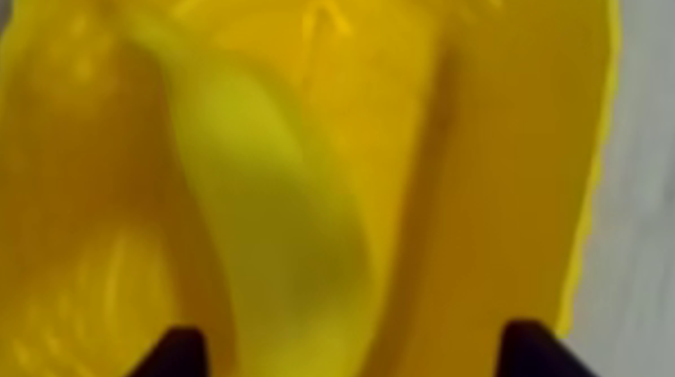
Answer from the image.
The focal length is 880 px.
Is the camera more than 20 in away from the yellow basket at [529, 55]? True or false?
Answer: false
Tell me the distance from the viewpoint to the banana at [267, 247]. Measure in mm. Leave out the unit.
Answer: 358
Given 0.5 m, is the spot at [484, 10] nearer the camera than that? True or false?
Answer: true
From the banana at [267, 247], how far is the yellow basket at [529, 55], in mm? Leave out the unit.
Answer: 130
